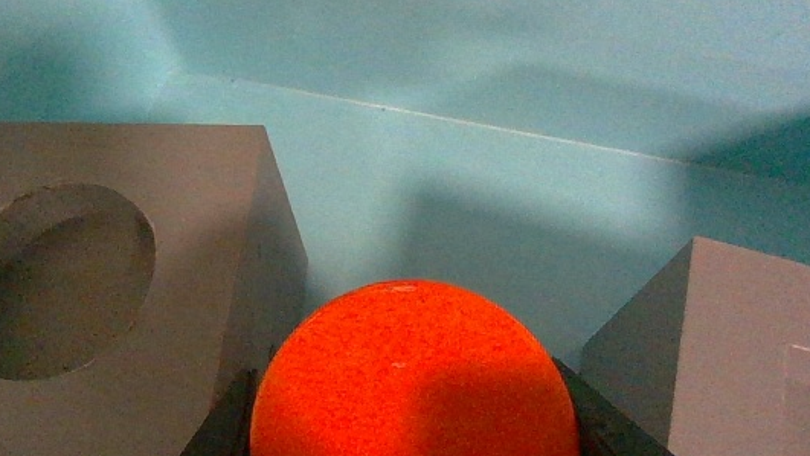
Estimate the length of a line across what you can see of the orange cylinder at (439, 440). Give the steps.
Real span ≈ 4.4 cm
Endpoints: (250, 440), (577, 440)
Apparent span = 577 − 250 = 327 px
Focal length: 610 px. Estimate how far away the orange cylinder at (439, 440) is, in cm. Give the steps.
Depth = focal length × real span ÷ apparent span = 610 × 4.4 ÷ 327 = 8.2 cm
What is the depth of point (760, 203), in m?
0.228
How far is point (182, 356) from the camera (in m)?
0.130
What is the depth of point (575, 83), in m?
0.223
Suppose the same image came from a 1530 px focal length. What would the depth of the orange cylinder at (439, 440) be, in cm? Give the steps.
Depth = focal length × real span ÷ apparent span = 1530 × 4.4 ÷ 327 = 20.6 cm
